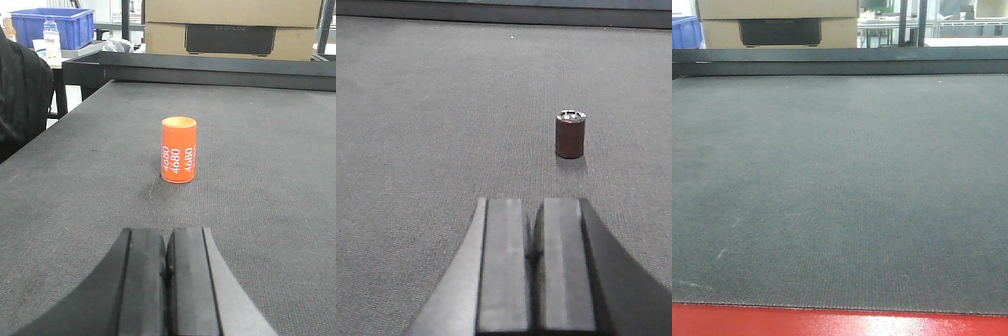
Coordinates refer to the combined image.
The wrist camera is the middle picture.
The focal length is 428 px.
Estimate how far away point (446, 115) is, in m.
0.517
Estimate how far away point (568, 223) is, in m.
0.100
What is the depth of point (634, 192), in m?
0.380
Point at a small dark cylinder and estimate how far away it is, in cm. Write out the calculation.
Location: (570, 135)
Endpoints: (570, 110), (570, 158)
Apparent size = 158 − 110 = 48 px
True size ≈ 4.8 cm
Distance from the camera = focal length × true size / apparent size = 428 × 4.8 / 48 = 42.8 cm
